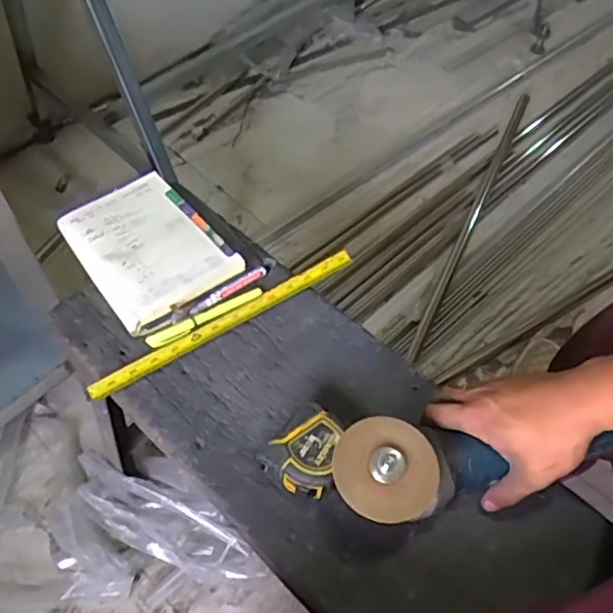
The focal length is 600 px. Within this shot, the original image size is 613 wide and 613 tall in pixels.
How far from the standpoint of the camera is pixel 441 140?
4.672 ft

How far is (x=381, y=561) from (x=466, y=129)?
45.49 inches

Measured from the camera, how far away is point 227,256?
711mm

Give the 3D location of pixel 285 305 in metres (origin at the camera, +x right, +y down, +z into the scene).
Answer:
(-0.025, -0.001, 0.700)

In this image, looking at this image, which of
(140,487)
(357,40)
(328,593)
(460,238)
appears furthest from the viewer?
(357,40)

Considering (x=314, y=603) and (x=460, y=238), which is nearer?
(x=314, y=603)

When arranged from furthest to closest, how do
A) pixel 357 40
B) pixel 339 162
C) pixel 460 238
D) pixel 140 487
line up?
pixel 357 40
pixel 339 162
pixel 460 238
pixel 140 487

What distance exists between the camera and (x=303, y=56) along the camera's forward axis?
5.462ft

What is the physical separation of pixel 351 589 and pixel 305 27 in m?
1.364

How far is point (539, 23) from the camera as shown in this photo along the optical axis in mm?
1591

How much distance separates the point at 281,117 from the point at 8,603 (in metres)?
1.141

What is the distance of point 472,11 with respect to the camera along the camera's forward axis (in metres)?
1.710

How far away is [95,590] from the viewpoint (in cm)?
86.4

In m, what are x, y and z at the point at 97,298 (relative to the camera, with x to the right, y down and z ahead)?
(-0.242, -0.009, 0.695)

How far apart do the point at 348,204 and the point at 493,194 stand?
330mm

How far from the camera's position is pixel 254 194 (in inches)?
54.96

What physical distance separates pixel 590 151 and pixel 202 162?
35.64 inches

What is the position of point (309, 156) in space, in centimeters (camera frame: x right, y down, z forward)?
(0.6, -35.4, 141.6)

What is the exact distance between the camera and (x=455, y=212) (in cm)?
129.6

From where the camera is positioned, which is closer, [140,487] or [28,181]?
[140,487]

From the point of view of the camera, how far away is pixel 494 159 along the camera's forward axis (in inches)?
55.33

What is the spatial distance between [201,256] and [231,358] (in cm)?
13.4

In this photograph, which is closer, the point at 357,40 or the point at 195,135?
the point at 195,135
